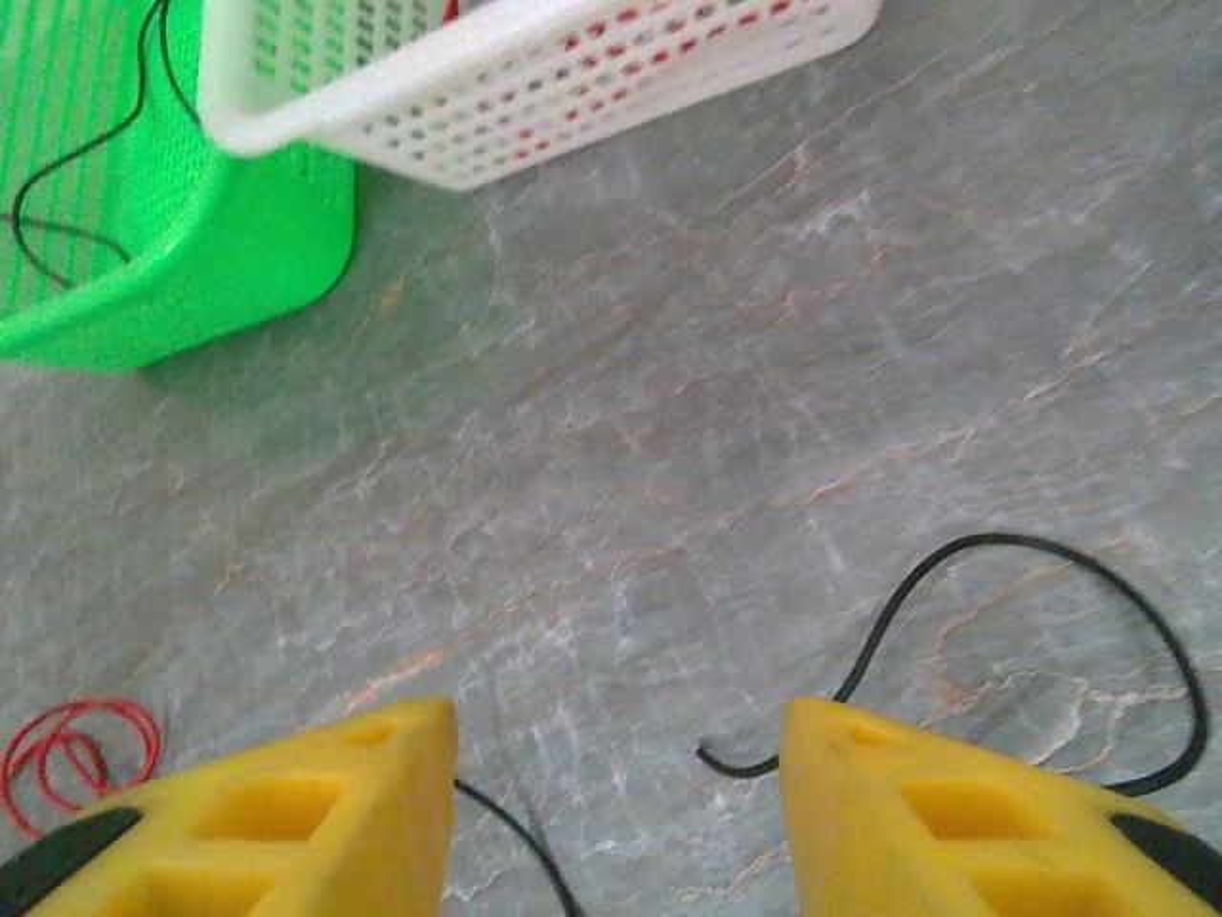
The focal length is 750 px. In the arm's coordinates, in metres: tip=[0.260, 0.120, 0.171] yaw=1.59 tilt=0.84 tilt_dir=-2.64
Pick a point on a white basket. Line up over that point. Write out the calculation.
White basket: at (464, 104)
Going straight down, the gripper lands at: (855, 688)
Gap right in the image ≈ -0.101 m
Gap up in the image ≈ 0.195 m
Image right, in the arm's axes = (cos(yaw), sin(yaw)) = (cos(1.59), sin(1.59)) = (-0.019, 1.000)
Image up, in the arm's axes = (-sin(yaw), cos(yaw)) = (-1.000, -0.019)
Move = gap right × image right + gap up × image up = -0.101 × (-0.019, 1.000) + 0.195 × (-1.000, -0.019) = (-0.193, -0.105) m
Target = tip + move = (0.260, 0.120) + (-0.193, -0.105) = (0.067, 0.015) m
Length of the move = √((-0.193)² + (-0.105)²) = 0.220 m
Already lined up (within 0.02 m)? 0.220 ≥ 0.02, so no
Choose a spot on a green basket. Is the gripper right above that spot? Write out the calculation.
Green basket: at (235, 243)
Going straight down, the gripper lands at: (855, 688)
Gap right in the image ≈ -0.210 m
Gap up in the image ≈ 0.168 m
Image right, in the arm's axes = (cos(yaw), sin(yaw)) = (cos(1.59), sin(1.59)) = (-0.019, 1.000)
Image up, in the arm's axes = (-sin(yaw), cos(yaw)) = (-1.000, -0.019)
Move = gap right × image right + gap up × image up = -0.210 × (-0.019, 1.000) + 0.168 × (-1.000, -0.019) = (-0.164, -0.213) m
Target = tip + move = (0.260, 0.120) + (-0.164, -0.213) = (0.096, -0.093) m
Length of the move = √((-0.164)² + (-0.213)²) = 0.269 m
Lined up (within 0.02 m)? 0.269 ≥ 0.02, so no
